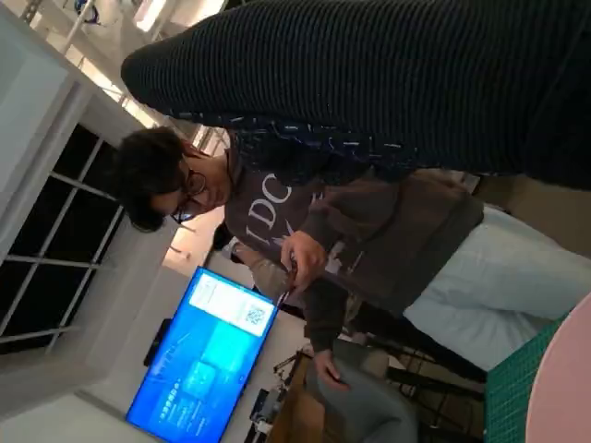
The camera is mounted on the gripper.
How far are the seated person located at (305, 240) and the glove located at (369, 75) from each other? Round it. Write numbers in words. -> Fifty-six centimetres.
Estimate the extra distance from the camera to the seated person located at (305, 240) compared with the glove located at (369, 75). Round it. Write numbers in words. -> Fifty-five centimetres.
Tell me how far into the scene the spot at pixel (502, 256) sits, measured from the camera. Round it. Write numbers in words. -> Sixty-eight centimetres.
Depth estimate for the spot at pixel (563, 258), please. Round it. Write numbers in words. -> Sixty-seven centimetres.
Is the spot at pixel (155, 164) or is the spot at pixel (435, 22) the farther one from the camera? -> The spot at pixel (155, 164).
Please tell me the depth of the spot at pixel (478, 348) as seen from the camera. Round it. Write numbers in words. -> Seventy-five centimetres.
